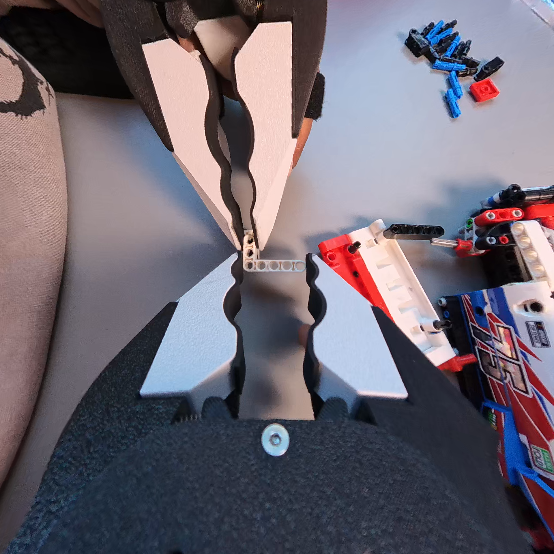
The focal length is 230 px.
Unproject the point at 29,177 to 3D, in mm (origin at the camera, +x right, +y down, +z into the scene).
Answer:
(-165, -67, 155)

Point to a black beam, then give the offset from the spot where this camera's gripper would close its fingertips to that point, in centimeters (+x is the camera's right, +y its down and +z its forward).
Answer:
[413,230], offset (8.9, -1.5, -0.2)

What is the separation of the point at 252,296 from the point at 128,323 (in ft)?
0.288

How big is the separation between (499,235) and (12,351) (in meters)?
0.298

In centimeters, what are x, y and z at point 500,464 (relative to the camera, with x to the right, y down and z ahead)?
(11.6, 9.7, 12.1)

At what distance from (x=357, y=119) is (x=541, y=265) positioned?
6.22 inches

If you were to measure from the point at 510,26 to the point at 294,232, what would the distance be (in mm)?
272

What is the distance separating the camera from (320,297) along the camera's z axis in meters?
0.100

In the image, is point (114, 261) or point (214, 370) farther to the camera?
point (114, 261)

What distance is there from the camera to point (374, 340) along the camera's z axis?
0.077 metres

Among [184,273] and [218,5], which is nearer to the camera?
[218,5]

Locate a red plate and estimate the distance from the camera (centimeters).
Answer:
[484,90], 18.9 centimeters

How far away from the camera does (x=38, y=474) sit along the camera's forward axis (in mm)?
142

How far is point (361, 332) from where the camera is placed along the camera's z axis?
0.080 metres

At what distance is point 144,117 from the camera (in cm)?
19.6

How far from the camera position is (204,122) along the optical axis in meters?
0.112

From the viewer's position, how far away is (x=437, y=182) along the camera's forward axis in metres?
0.176

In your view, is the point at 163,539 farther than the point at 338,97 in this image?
No

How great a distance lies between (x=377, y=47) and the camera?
0.671 ft
